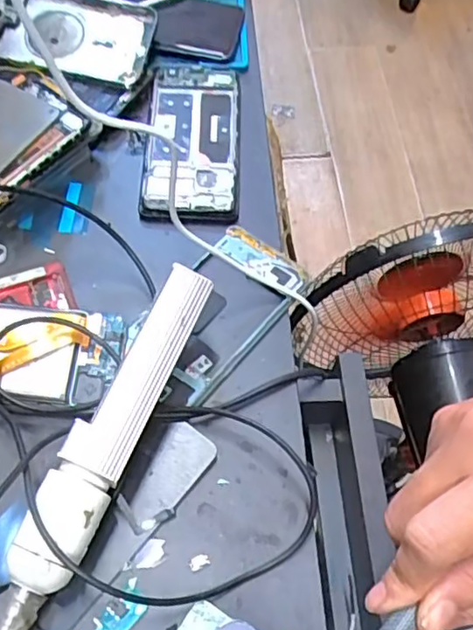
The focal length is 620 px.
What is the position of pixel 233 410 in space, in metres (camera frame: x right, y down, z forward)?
(-0.002, 0.061, 0.389)

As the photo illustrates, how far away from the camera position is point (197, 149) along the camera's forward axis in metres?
0.495

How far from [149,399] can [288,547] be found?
0.385 ft

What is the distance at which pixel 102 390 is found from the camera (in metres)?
0.381

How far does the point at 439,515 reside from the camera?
234 mm

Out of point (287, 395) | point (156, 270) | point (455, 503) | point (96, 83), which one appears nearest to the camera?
point (455, 503)

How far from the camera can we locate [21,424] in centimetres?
37.5

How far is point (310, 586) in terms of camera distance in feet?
1.109

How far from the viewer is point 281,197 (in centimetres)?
114.1

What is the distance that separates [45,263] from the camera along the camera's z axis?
17.27 inches

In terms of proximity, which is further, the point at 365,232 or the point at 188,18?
the point at 365,232

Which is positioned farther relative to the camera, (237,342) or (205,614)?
(237,342)

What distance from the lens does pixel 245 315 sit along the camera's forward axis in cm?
43.0

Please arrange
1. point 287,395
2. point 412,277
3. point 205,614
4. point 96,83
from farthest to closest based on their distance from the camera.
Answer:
point 412,277, point 96,83, point 287,395, point 205,614

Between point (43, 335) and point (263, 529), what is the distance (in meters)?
0.186

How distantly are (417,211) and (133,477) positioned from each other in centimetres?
131.5

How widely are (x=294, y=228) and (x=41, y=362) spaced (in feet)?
3.911

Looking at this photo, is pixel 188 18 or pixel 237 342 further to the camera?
pixel 188 18

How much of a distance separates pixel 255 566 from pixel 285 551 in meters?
0.019

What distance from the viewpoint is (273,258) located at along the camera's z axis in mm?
449

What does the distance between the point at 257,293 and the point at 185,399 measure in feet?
0.317

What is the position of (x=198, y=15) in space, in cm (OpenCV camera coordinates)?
(-3.5, -26.1, 58.0)

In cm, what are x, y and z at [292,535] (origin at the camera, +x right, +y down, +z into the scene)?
(3.3, 12.9, 34.9)
